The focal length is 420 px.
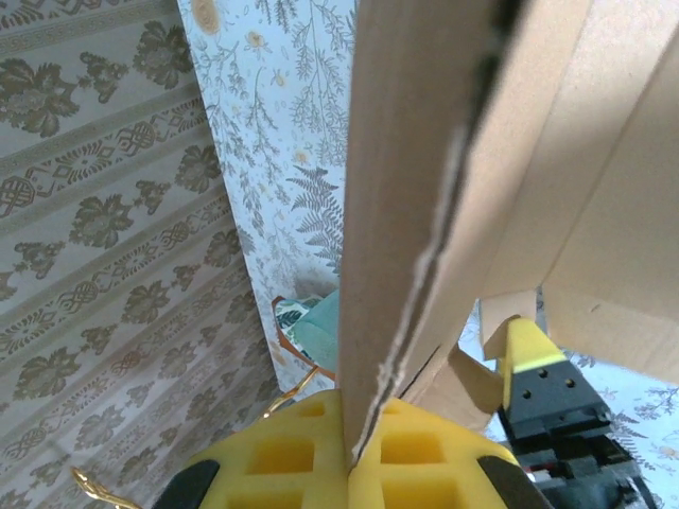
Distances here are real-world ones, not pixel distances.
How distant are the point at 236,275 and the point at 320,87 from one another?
0.399 meters

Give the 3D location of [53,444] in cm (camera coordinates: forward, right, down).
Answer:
(52.8, -37.3, 24.6)

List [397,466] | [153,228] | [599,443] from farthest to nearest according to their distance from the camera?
[153,228], [599,443], [397,466]

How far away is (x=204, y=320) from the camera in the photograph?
667 mm

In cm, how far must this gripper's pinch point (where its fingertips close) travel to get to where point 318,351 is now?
36.6

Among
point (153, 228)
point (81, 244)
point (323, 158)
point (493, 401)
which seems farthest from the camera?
point (153, 228)

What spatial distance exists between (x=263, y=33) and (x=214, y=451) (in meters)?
0.386

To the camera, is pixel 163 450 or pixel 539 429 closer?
pixel 539 429

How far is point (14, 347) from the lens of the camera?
0.439 metres

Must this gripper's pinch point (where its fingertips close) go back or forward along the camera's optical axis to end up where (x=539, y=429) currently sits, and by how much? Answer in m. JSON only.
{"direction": "forward", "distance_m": 0.174}

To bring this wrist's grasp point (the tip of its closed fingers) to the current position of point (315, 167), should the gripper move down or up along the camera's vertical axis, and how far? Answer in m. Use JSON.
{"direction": "up", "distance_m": 0.126}

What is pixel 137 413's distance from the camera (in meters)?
0.628

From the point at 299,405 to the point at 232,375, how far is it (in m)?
0.774

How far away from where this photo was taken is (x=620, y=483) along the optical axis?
0.265m

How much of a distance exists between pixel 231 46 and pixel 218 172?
19.8 cm

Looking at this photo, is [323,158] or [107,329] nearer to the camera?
[323,158]

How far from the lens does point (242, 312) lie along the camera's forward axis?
0.743m

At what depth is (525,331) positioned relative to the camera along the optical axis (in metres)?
0.279

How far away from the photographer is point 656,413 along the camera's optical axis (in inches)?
13.70

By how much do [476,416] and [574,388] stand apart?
0.226 feet

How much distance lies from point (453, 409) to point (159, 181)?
0.418 meters

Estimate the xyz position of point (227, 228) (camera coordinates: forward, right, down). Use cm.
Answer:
(62.9, -17.5, -3.9)

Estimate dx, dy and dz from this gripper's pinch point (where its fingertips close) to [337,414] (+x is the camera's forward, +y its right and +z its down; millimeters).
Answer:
(-16, -2, -6)

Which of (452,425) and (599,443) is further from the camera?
(599,443)

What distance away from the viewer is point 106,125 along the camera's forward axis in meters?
0.426

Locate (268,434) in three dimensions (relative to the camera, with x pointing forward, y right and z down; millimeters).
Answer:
(71, -13, 31)

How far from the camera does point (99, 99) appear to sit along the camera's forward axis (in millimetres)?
410
